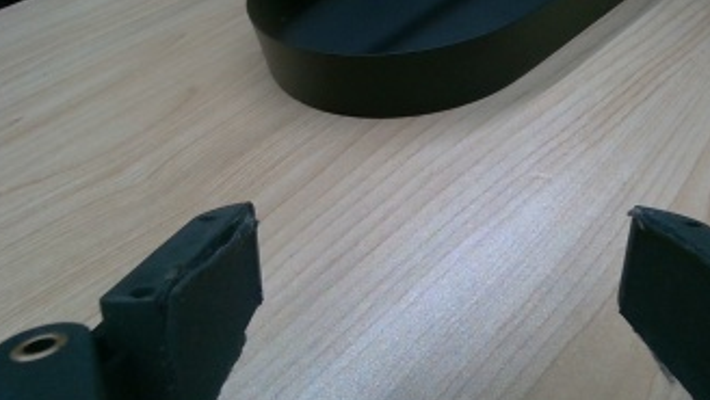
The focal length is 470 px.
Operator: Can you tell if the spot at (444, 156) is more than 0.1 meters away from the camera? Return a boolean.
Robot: true
